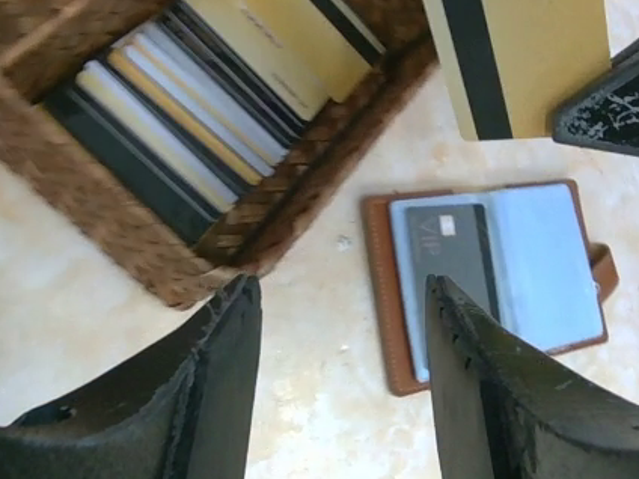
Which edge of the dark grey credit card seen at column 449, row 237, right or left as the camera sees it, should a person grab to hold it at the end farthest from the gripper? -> right
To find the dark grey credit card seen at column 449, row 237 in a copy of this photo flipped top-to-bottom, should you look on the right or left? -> right
